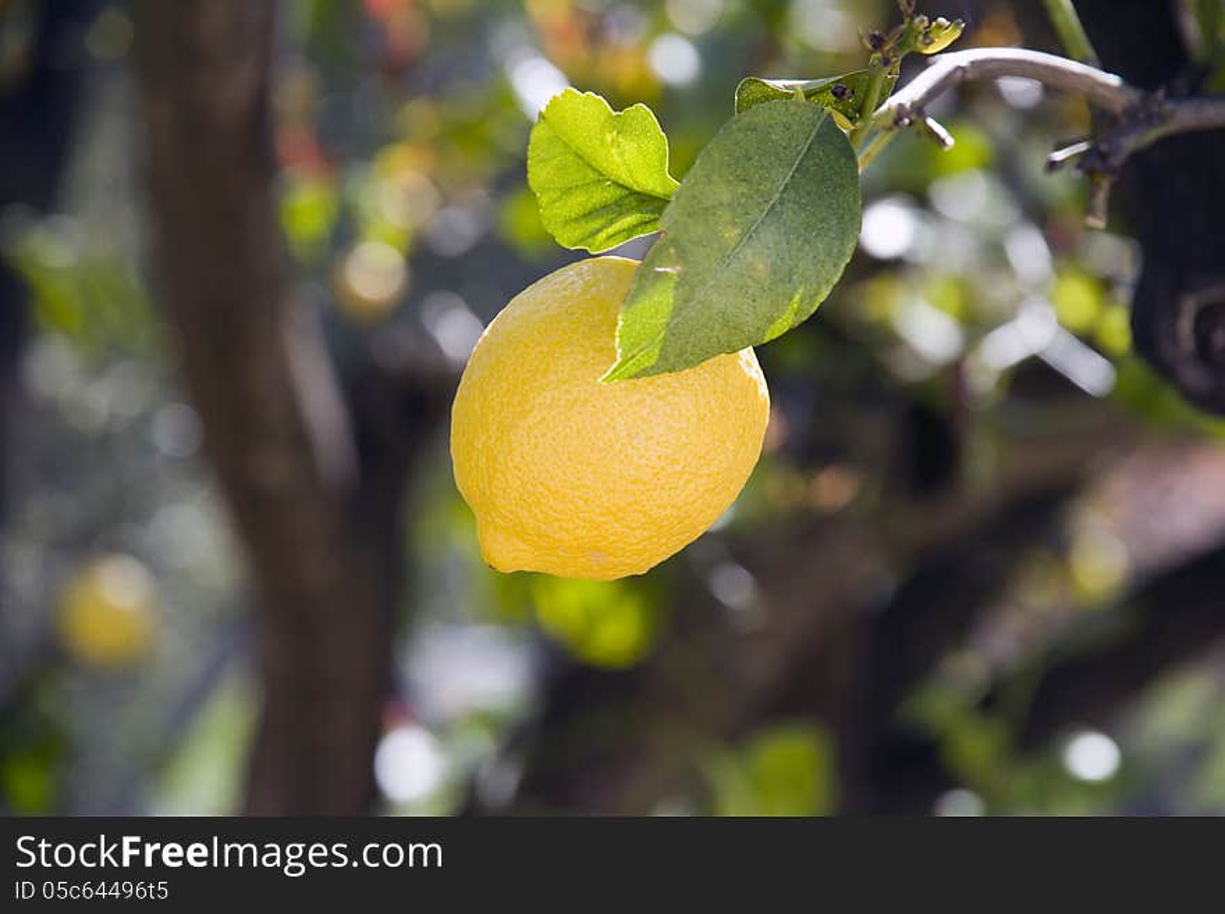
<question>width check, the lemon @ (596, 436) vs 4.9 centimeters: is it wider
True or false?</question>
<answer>True</answer>
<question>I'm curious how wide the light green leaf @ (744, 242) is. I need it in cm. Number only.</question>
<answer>3.5</answer>
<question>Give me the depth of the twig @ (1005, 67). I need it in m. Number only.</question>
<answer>0.444</answer>
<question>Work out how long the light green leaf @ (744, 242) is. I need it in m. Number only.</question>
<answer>0.066</answer>
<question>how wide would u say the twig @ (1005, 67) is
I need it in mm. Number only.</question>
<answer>6</answer>
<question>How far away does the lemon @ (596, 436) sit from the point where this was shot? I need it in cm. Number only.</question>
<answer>46.7</answer>
